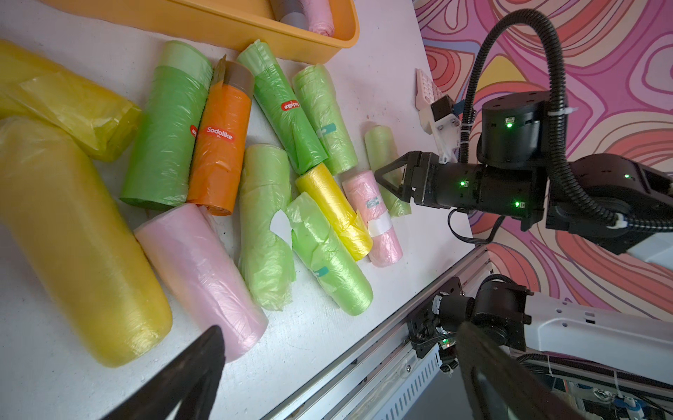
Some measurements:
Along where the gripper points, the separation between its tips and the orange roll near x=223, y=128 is 17.1 centimeters.
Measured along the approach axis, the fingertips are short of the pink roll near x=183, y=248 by 9.1 centimeters.
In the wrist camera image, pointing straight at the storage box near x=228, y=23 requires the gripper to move up.
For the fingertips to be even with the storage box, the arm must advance 22.2 centimeters.
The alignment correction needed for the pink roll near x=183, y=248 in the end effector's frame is 12.3 centimeters to the left and 2.5 centimeters down.
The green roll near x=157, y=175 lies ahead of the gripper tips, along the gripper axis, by 11.8 centimeters.
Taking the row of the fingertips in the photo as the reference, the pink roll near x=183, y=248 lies above it.
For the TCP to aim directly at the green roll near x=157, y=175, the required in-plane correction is 14.5 centimeters to the left and 2.3 centimeters up.
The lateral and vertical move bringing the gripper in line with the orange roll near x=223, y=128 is 11.0 centimeters to the left and 4.8 centimeters up.
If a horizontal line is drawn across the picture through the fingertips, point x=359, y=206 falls above it.
